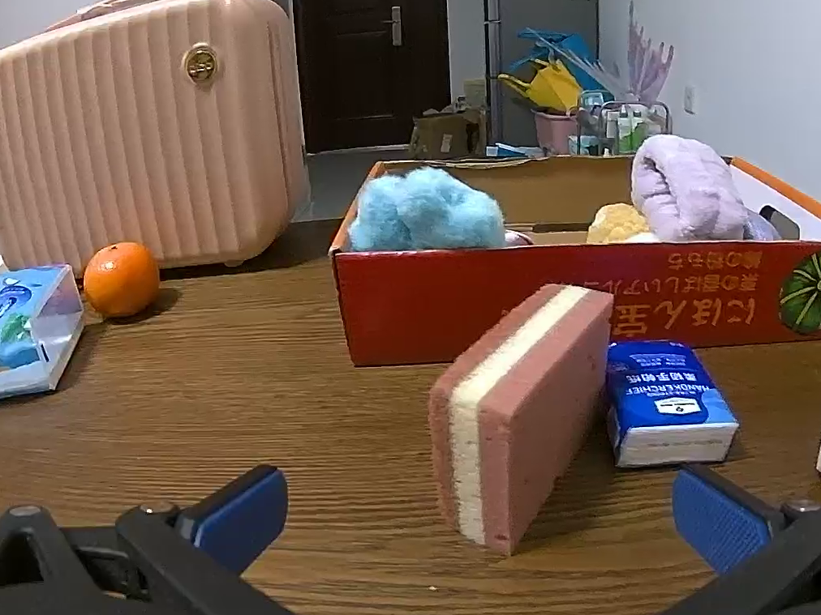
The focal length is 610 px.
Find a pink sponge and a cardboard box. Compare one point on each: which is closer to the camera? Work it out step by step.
Pink sponge: pixel (514, 410), depth ≈ 19.0 cm
Cardboard box: pixel (410, 308), depth ≈ 32.5 cm
Compare the depths: 19.0 < 32.5
Closer to the camera: pink sponge
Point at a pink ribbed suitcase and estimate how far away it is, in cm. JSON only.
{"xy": [149, 117], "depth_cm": 40.9}
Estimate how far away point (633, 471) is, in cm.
25.9
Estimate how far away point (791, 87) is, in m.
1.17
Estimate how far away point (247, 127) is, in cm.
42.7
